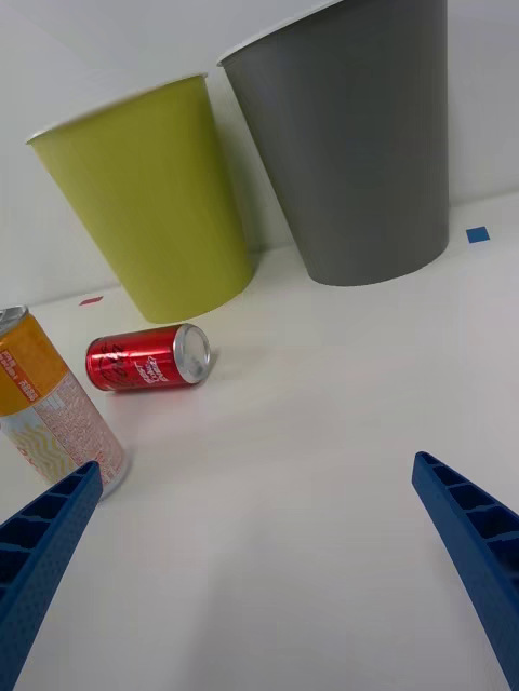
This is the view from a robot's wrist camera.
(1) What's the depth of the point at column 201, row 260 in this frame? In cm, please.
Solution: 46.9 centimetres.
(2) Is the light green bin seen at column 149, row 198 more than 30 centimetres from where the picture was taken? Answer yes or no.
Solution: Yes.
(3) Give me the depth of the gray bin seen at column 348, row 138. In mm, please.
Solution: 346 millimetres.
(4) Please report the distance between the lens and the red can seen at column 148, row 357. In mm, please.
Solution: 348 millimetres.
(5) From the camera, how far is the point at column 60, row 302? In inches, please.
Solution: 29.1 inches.
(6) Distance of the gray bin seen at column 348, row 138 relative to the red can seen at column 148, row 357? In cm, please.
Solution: 24.4 centimetres.
